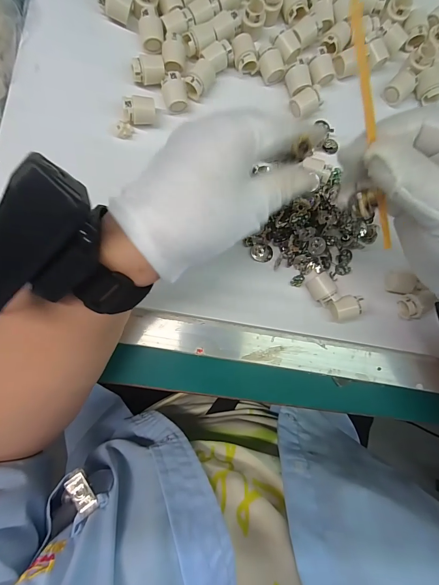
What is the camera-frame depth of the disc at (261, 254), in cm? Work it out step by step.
Opposite edges: (249, 253), (273, 253)
True span parallel to the image plane ≈ 2.1 cm
Span in pixels = 273 − 249 = 24 px
Focal length ≈ 310 px
Depth = focal length × true span ÷ span in pixels = 310 × 2.1 ÷ 24 = 27.1 cm
